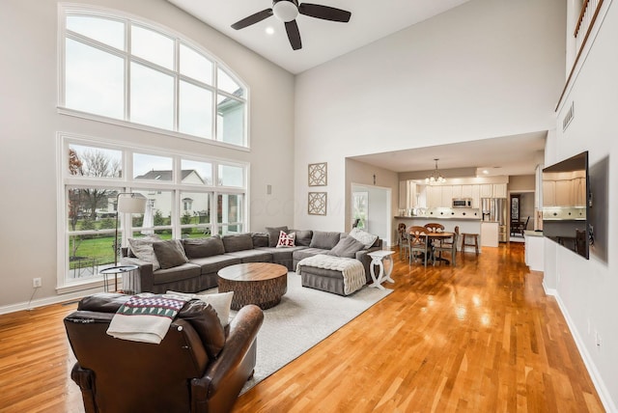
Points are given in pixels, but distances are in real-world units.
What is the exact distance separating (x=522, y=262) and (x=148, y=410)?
320 inches

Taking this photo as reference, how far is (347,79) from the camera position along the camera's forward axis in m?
6.88

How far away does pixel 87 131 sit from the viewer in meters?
4.25

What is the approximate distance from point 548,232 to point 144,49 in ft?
23.0

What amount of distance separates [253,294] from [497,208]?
9.43m

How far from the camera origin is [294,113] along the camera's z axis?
26.1ft

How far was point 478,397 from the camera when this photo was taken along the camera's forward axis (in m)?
2.04

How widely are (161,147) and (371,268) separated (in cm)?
449

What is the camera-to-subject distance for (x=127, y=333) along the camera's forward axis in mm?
1320

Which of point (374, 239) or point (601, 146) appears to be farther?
point (374, 239)

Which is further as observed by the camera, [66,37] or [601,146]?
[66,37]

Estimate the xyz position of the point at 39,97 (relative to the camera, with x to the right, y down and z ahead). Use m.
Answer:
(-3.75, -1.51, 3.80)

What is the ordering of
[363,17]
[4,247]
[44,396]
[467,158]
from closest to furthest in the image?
[44,396]
[4,247]
[363,17]
[467,158]

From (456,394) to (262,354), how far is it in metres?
1.64

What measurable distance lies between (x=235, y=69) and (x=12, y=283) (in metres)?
5.57

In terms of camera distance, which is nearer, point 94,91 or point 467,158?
point 94,91

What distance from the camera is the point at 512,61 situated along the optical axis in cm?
469

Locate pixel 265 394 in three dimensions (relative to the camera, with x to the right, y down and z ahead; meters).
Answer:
(-0.33, 1.41, 2.05)

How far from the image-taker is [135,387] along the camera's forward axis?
58.3 inches

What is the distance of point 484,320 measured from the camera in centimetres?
339

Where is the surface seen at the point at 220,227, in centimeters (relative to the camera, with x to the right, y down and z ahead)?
(-206, 48, 636)

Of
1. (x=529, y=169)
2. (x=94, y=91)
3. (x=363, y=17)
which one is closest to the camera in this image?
(x=94, y=91)

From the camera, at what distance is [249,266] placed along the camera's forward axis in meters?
4.27
